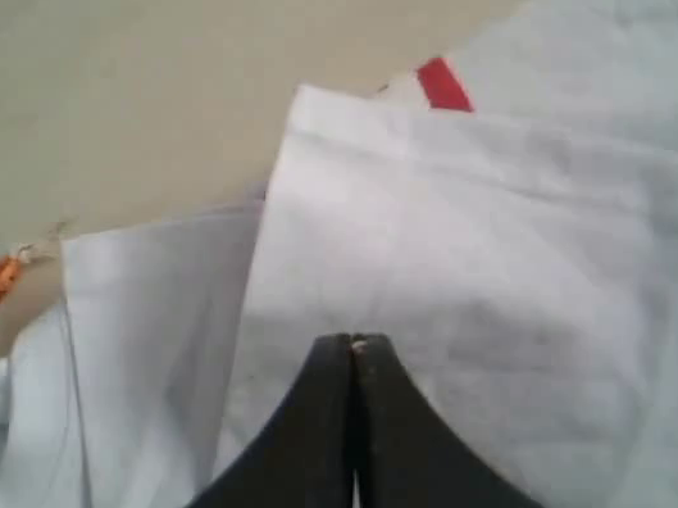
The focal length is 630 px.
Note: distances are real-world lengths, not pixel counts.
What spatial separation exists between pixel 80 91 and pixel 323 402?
0.233 m

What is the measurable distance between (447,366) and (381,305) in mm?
29

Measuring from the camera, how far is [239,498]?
0.228 ft

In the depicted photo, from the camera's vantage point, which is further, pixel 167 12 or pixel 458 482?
pixel 167 12

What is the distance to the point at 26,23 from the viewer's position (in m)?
0.280

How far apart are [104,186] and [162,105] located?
4.2 centimetres

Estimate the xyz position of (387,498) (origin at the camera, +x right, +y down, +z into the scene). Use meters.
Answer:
(0.005, 0.026, 0.069)

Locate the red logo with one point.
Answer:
(445,85)

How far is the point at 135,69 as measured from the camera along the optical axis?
0.272 m

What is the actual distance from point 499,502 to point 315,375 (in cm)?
3.9

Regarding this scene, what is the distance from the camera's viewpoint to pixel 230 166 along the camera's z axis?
10.37 inches

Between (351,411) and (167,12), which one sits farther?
(167,12)

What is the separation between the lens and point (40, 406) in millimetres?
218

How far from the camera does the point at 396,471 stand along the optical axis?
0.074 m

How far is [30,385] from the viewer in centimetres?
21.8

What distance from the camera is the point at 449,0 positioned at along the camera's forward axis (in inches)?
10.11

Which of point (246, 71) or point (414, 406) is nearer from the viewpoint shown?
point (414, 406)

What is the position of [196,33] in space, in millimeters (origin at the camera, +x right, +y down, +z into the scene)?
(-62, -95, 270)
